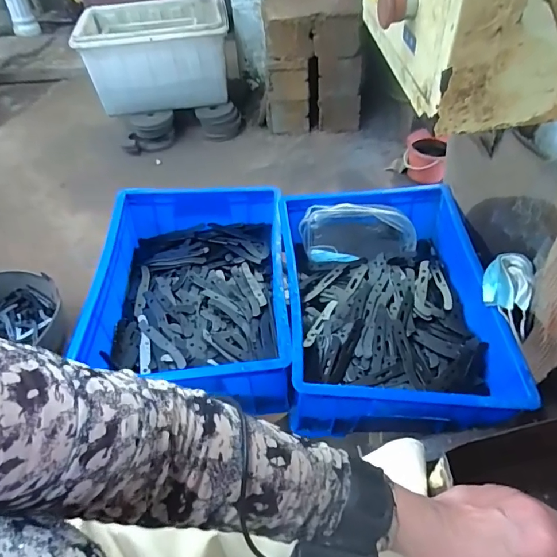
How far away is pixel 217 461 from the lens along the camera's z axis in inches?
11.17

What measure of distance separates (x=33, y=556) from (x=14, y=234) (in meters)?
2.044

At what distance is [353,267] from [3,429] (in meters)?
0.647

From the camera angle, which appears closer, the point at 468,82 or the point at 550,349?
the point at 468,82

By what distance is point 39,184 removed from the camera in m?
1.903

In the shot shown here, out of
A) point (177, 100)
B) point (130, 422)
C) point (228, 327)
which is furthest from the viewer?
point (177, 100)

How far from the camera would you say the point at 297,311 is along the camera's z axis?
2.028 feet

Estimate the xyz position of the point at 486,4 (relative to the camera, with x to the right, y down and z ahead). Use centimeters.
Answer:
(16.3, -21.5, 34.5)

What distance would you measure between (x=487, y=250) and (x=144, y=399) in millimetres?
630

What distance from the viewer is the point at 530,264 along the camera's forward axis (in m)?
0.589

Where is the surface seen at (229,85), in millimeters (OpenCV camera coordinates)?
(-270, -1072, 2447)

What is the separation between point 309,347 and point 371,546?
0.365m

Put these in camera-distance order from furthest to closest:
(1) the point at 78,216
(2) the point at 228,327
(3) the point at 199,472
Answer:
(1) the point at 78,216 → (2) the point at 228,327 → (3) the point at 199,472

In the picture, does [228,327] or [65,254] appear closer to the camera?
[228,327]

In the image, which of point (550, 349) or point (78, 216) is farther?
point (78, 216)

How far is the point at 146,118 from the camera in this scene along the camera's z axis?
6.915 ft

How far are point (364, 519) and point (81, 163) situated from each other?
6.445 ft

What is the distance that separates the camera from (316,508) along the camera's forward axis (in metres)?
0.305

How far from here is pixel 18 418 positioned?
208 mm

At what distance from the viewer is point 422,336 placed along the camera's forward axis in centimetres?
67.5

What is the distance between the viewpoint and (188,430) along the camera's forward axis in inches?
11.10

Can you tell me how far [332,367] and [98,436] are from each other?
0.455 metres

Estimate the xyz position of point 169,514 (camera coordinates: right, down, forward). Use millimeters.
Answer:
(-71, 154, 286)
